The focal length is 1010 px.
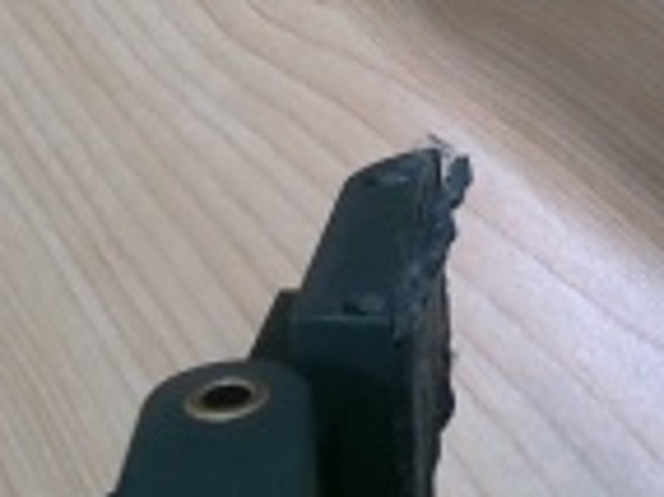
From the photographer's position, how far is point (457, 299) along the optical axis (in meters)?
0.18

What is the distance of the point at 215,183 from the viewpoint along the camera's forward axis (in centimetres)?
21.3

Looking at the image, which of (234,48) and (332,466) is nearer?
(332,466)

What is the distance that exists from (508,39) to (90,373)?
105mm

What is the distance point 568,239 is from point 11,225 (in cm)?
11.7

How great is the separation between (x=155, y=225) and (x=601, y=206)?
0.293ft

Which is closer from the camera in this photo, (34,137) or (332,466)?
(332,466)

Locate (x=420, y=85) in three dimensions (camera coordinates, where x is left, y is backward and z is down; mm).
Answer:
(-19, -209, -34)

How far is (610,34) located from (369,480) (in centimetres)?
14.7

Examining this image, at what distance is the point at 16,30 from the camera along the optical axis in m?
0.26

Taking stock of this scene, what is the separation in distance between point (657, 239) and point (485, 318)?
0.03 meters

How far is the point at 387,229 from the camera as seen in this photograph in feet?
0.29

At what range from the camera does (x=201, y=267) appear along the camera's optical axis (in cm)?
20.2

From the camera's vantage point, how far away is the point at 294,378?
0.07 m

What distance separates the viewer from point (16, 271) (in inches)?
8.53

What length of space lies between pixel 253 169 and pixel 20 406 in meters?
0.06

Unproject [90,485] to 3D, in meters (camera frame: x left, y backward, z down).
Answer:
(0.040, -0.184, 0.040)

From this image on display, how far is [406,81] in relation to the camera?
21.1cm

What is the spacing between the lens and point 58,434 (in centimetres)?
19.2

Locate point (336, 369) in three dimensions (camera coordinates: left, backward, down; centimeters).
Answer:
(-0.1, -7.6, 0.9)
